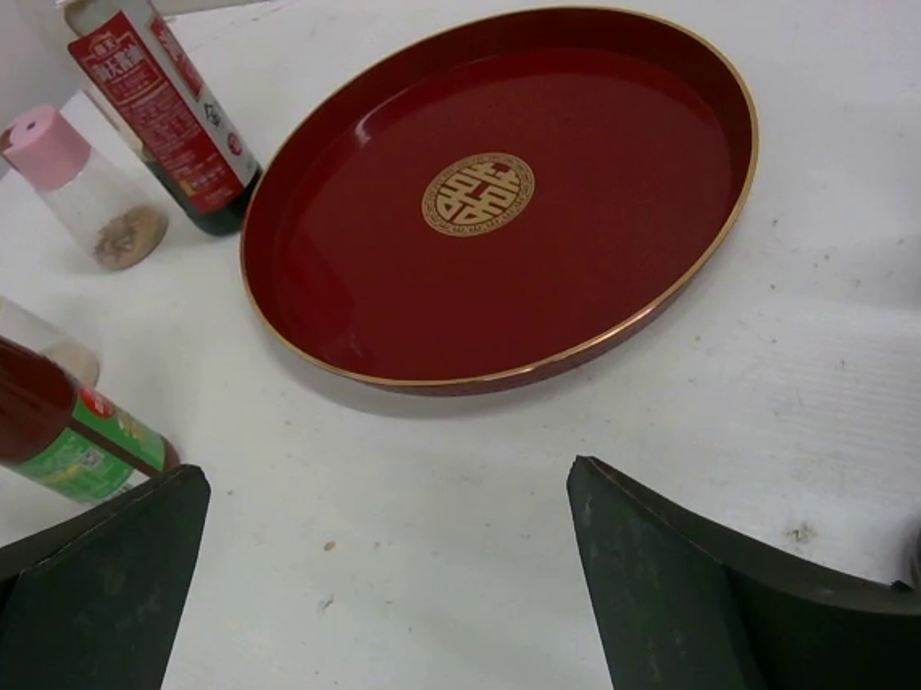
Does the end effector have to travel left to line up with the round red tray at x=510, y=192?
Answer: Nope.
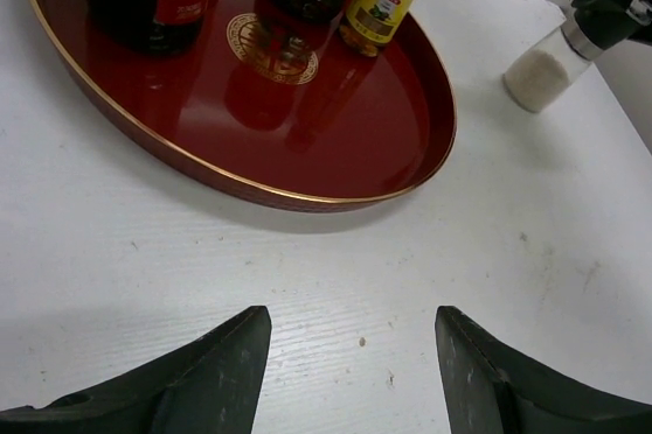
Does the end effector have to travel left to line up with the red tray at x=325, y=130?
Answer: Yep.
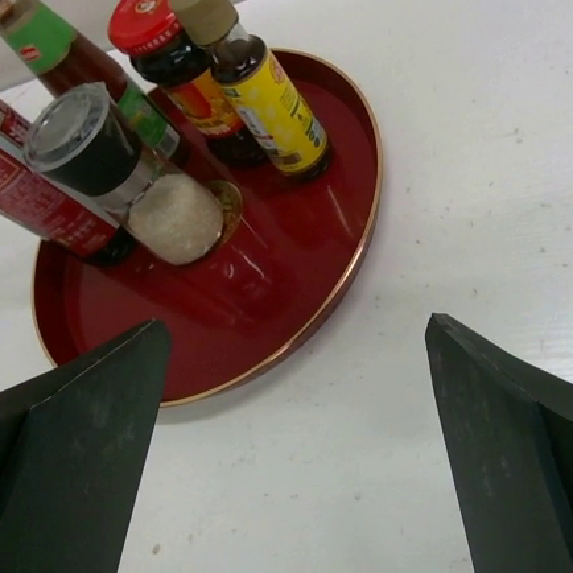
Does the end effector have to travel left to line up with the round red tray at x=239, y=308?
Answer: Yep.
